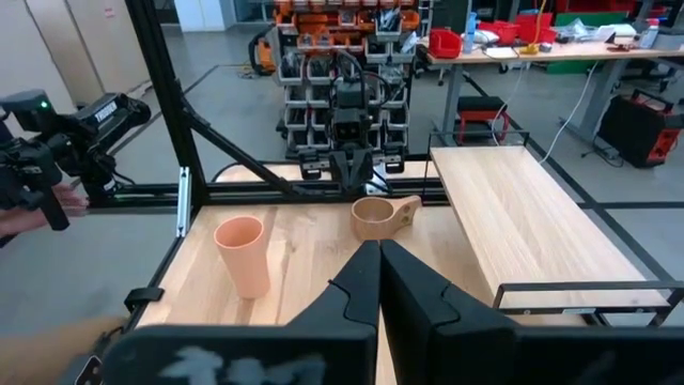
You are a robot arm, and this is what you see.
Operator: I'm wondering how far the spot at (491, 55) is from the spot at (562, 276). (Unit: metres)
Robot: 2.10
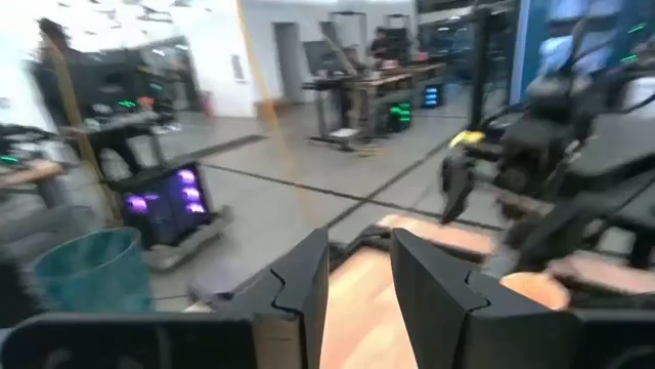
Operator: I'm wondering how far the spot at (456, 55) is from the spot at (72, 131). (Unit: metres)
Robot: 5.52
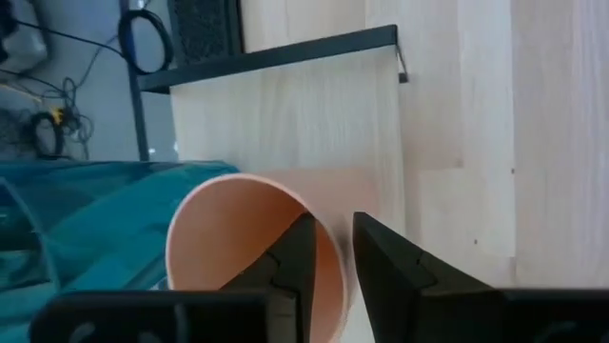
Operator: I'm wondering how far the spot at (407, 328) is from the spot at (248, 252). (Unit: metres)
Robot: 0.10
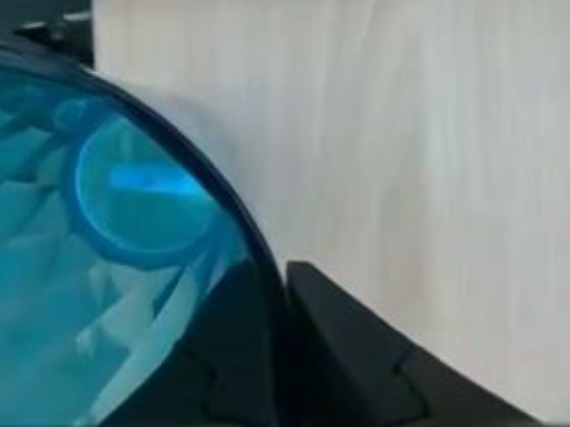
Operator: I'm wondering how far the spot at (123, 193) is from the spot at (289, 344). (Unit: metres)
Robot: 0.07
